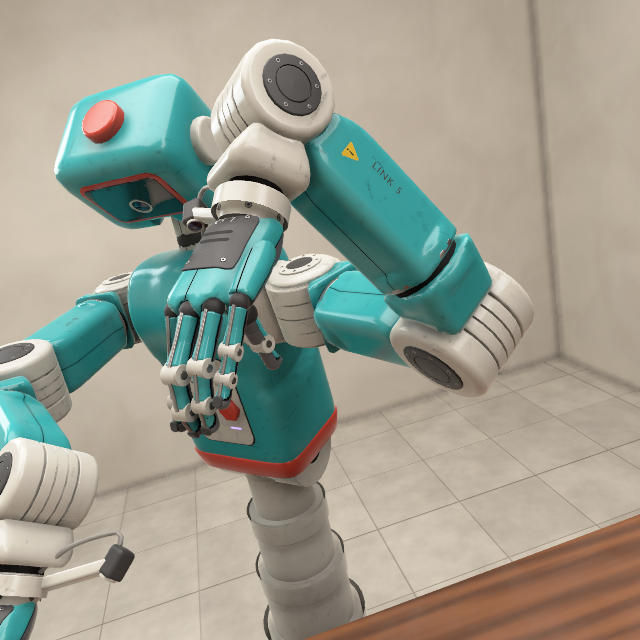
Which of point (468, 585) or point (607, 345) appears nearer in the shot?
point (468, 585)

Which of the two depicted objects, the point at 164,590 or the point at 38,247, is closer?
the point at 164,590

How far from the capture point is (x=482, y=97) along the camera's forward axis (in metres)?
2.39

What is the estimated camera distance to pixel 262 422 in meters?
0.65

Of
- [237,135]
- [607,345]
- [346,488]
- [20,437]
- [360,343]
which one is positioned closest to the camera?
[237,135]

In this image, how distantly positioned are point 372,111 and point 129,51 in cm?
97.5

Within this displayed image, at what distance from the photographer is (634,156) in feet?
6.64

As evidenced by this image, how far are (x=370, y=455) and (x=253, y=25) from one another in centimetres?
177.4

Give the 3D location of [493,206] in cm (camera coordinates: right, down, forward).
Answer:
(80.4, -52.6, 251.9)

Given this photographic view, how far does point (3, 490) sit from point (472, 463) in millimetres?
1928

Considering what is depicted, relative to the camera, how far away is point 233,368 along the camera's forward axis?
25.8 centimetres

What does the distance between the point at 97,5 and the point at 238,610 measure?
6.903 ft

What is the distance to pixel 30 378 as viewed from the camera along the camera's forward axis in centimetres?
52.3

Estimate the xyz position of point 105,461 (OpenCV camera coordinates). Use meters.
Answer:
(-0.931, 0.614, 2.359)

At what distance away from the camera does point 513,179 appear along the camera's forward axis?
98.87 inches

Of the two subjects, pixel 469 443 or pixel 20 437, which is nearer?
pixel 20 437

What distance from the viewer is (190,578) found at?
1770mm

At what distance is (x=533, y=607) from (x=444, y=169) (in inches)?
86.21

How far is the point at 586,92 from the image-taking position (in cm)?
217.2

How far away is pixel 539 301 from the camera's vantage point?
2.69m

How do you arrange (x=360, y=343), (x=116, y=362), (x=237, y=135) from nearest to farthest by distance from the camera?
(x=237, y=135)
(x=360, y=343)
(x=116, y=362)

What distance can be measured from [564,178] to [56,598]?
2.59 m

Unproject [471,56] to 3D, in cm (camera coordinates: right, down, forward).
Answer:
(65.1, -113.2, 233.4)
